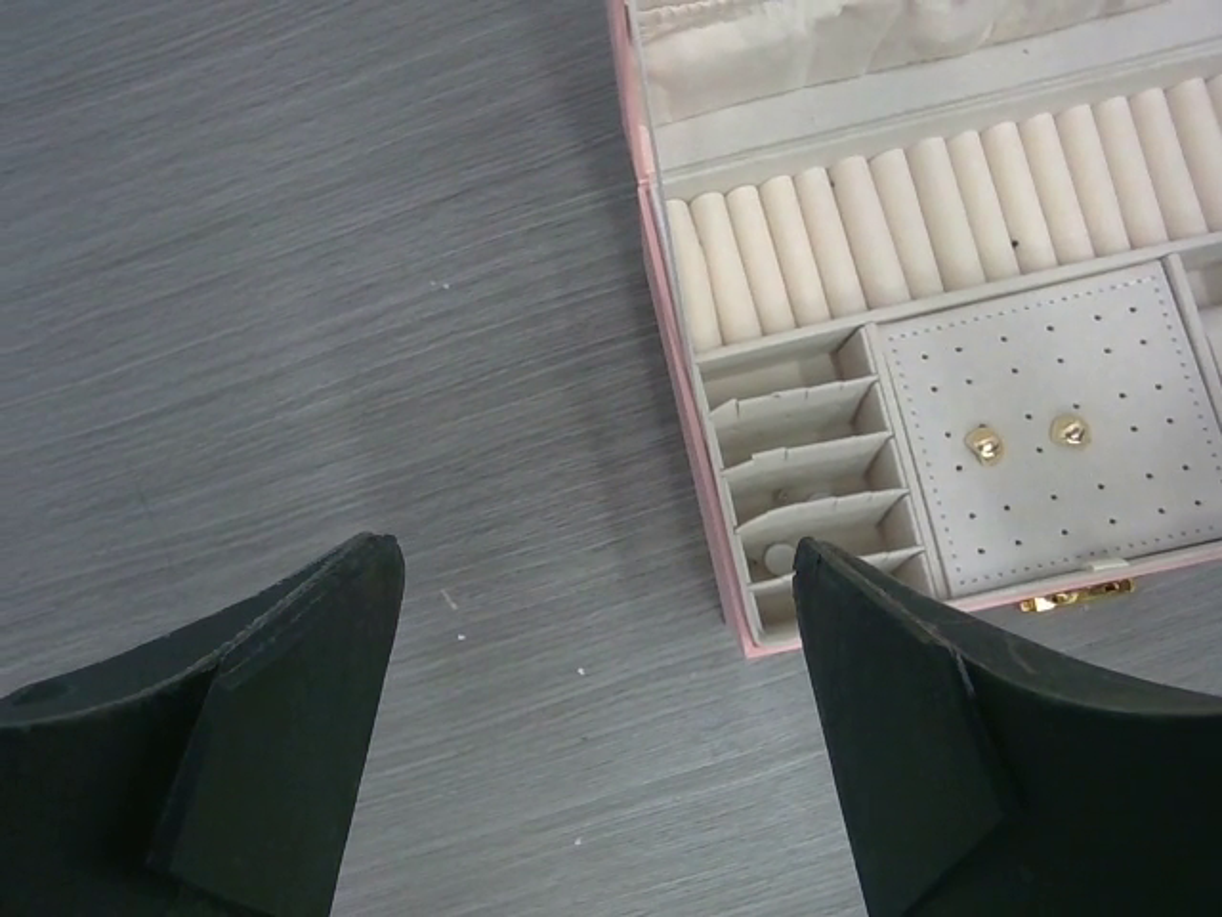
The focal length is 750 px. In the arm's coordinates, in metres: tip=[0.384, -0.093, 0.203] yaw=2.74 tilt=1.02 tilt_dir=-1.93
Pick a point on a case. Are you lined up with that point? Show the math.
Case: pixel (659, 249)
Where the gripper would land, going straight down: (633, 561)
Offset right in the image ≈ 0.014 m
Offset up in the image ≈ 0.108 m
Image right, in the arm's axes = (cos(yaw), sin(yaw)) = (cos(2.74), sin(2.74)) = (-0.920, 0.391)
Image up, in the arm's axes = (-sin(yaw), cos(yaw)) = (-0.391, -0.920)
Move = offset right × image right + offset up × image up = 0.014 × (-0.920, 0.391) + 0.108 × (-0.391, -0.920) = (-0.055, -0.094) m
Target = tip + move = (0.384, -0.093) + (-0.055, -0.094) = (0.329, -0.187) m
Length of the move = √((-0.055)² + (-0.094)²) = 0.109 m
Lined up (within 0.02 m)? 0.109 ≥ 0.02, so no
